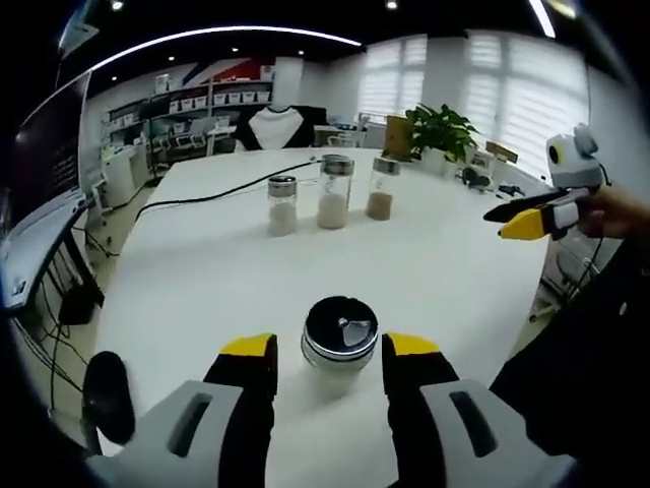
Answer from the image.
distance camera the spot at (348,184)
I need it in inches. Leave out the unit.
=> 13.7
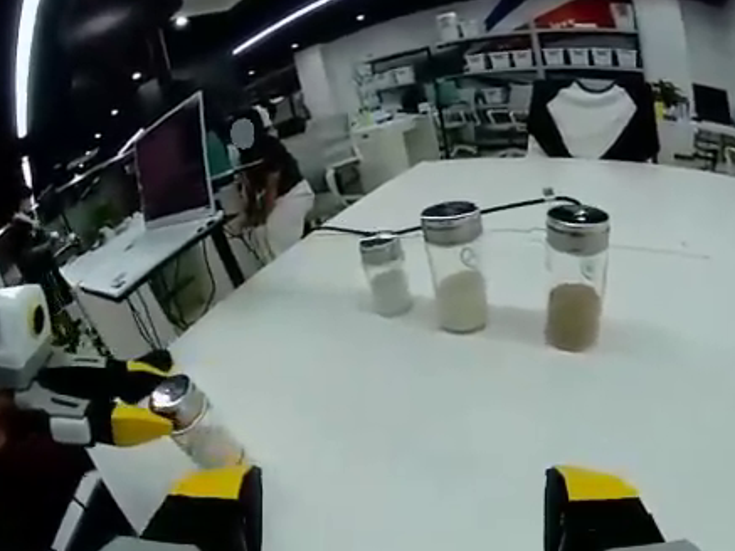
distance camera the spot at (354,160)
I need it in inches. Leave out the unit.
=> 122.5
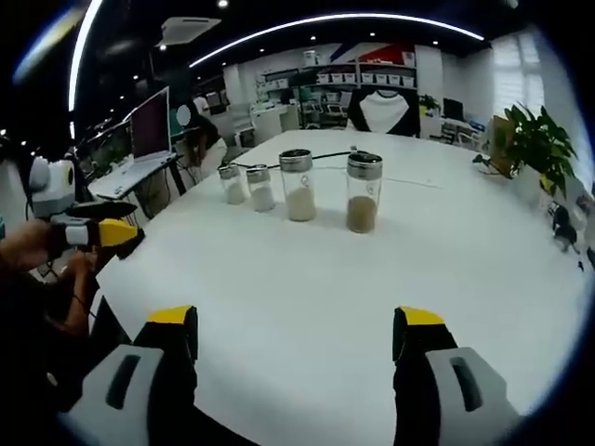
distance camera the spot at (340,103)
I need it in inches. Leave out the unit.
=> 146.6
